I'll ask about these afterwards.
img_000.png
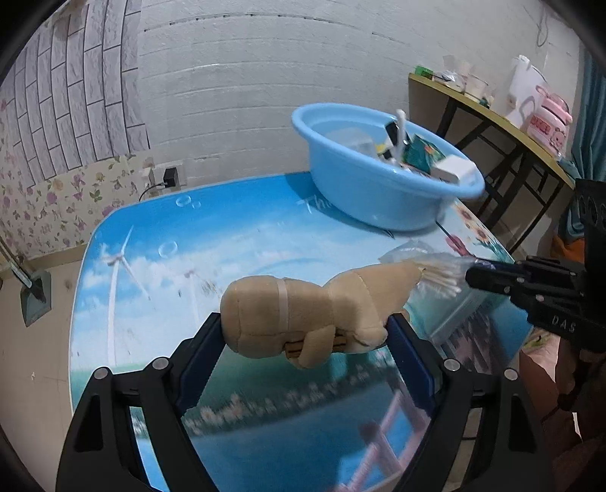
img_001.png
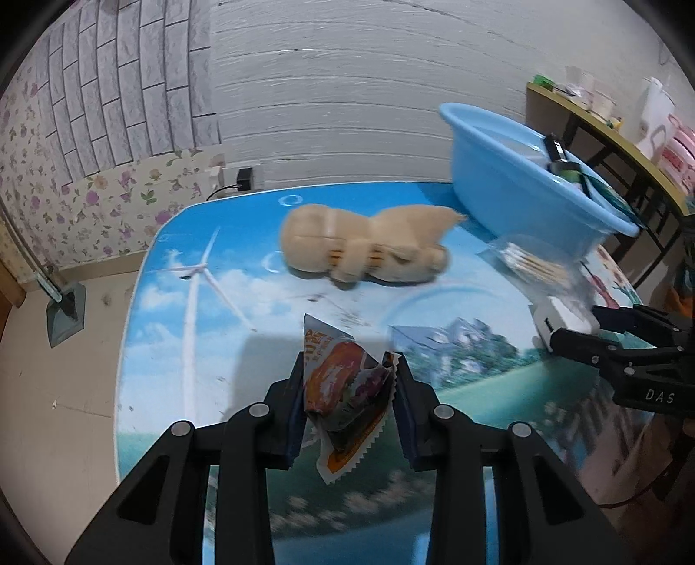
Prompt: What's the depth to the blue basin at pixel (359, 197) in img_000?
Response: Approx. 223 millimeters.

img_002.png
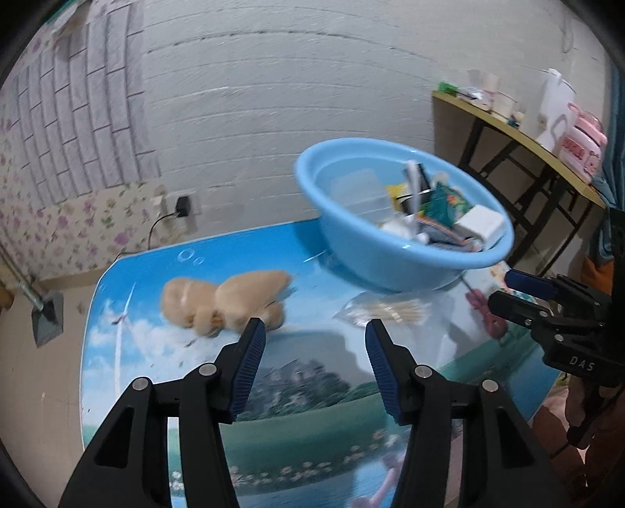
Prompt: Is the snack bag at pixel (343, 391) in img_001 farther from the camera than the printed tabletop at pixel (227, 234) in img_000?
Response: No.

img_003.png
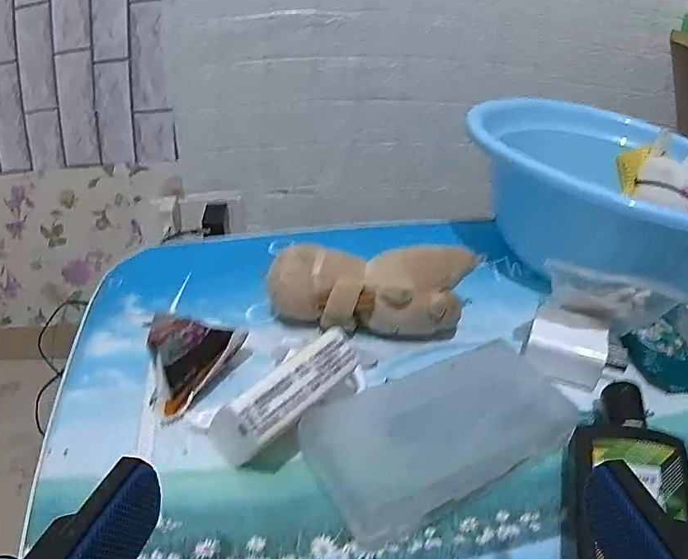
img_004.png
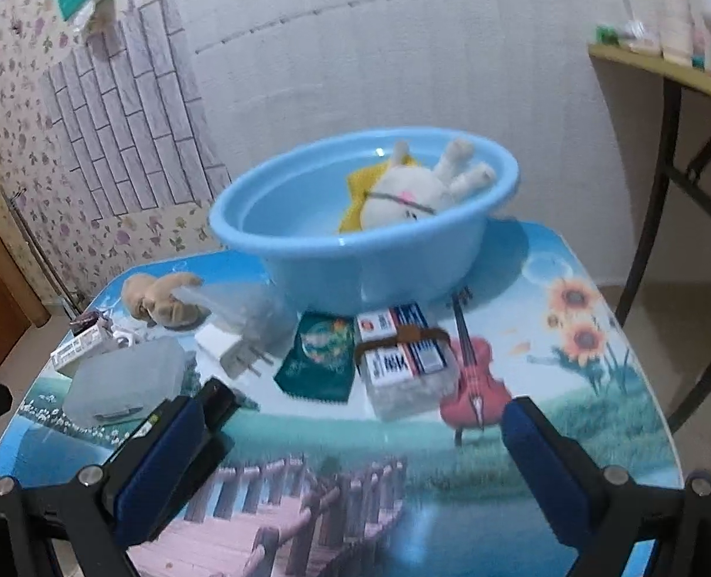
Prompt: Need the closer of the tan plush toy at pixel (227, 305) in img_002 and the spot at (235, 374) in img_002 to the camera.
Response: The spot at (235, 374) in img_002.

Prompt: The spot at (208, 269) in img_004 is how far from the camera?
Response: Approx. 395 millimeters.

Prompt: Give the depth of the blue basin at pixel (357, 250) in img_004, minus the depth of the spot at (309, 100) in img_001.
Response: -348 millimeters.

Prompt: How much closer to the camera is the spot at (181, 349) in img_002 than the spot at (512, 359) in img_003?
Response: 51 millimeters.

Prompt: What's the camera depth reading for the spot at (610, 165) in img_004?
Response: Approx. 658 millimeters.

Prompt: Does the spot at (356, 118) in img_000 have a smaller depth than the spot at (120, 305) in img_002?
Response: No.

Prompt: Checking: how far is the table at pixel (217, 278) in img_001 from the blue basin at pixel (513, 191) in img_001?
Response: Approx. 233 millimeters.

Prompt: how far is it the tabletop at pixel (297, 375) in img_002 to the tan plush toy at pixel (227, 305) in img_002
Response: Approx. 79 millimeters.

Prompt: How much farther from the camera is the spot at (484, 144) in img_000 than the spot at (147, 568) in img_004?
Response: 470 millimeters.

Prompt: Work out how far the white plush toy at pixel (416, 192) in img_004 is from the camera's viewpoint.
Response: Approx. 261 millimeters.

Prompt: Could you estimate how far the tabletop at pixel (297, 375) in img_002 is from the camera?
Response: Approx. 178 millimeters.

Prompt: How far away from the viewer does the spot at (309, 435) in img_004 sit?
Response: Approx. 204 millimeters.

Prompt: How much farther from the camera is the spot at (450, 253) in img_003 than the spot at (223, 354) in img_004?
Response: 41 millimeters.

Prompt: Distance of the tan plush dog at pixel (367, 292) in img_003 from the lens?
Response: Approx. 271 millimeters.

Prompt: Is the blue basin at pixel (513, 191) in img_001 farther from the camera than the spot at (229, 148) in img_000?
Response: No.

